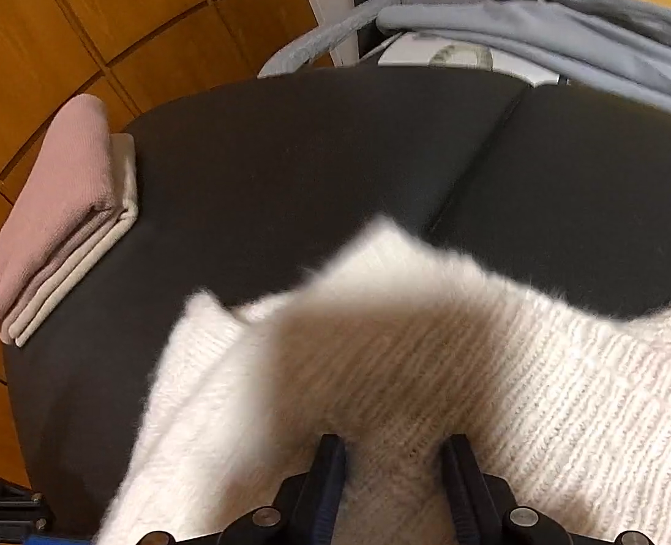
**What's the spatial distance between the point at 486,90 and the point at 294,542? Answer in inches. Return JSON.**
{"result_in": 13.8}

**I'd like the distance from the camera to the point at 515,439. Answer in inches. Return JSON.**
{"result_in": 3.8}

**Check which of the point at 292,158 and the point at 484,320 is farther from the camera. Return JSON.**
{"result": "point at 292,158"}

